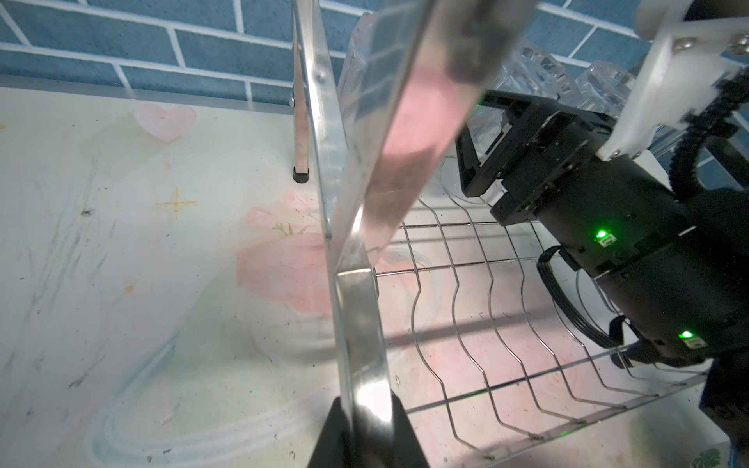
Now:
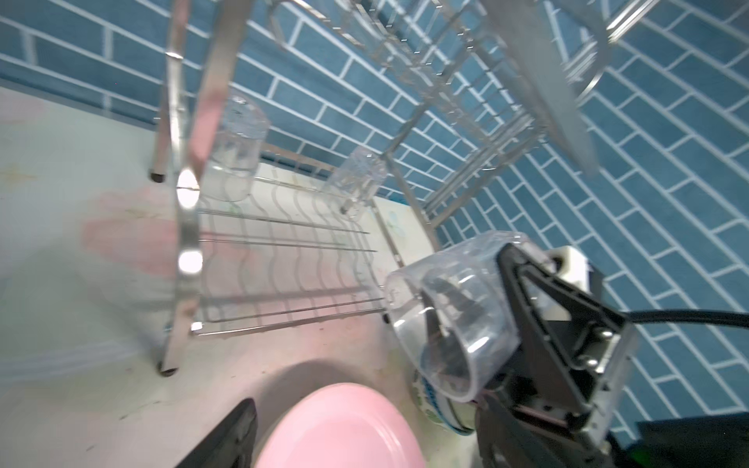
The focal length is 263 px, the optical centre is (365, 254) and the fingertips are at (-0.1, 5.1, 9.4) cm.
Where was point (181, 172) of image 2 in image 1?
[343, 246]
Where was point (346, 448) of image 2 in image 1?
out of view
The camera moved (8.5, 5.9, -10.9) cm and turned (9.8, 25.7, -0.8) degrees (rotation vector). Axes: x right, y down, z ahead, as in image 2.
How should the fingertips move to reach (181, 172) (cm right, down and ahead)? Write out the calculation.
In image 1: (343, 246)
Lens distortion: small
With the camera's turn undone = (343, 246) rotated by (-9.8, -25.7, 0.8) degrees = (209, 293)
Disparity in y = 293 - 172 = 121 px
Pixels from centre = 293 - 254 = 39 px
Depth = (focal length × move down - pixels from centre × move ahead) / disparity = (263 × 5.9 - 39 × (-10.9)) / 121 = (1551.7 - (-425.1)) / 121 = 1976.8 / 121 = 16.3 cm
Right of the camera ≈ -11.4 cm
Down from the camera ≈ -4.8 cm
From the fingertips = (right, down, depth) - fingertips = (-11.4, -4.8, 16.3) - (-0.1, 5.1, 9.4) = (-11.3, -9.9, 6.9) cm
Between the fingers? no
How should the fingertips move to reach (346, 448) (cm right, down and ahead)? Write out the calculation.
In image 1: out of view, so can't triangulate
Depth by eye ≈ 29.1 cm
Right of the camera ≈ -2.0 cm
Down from the camera ≈ 20.0 cm
From the fingertips = (right, down, depth) - fingertips = (-2.0, 20.0, 29.1) - (-0.1, 5.1, 9.4) = (-1.9, 14.9, 19.7) cm
Between the fingers? no
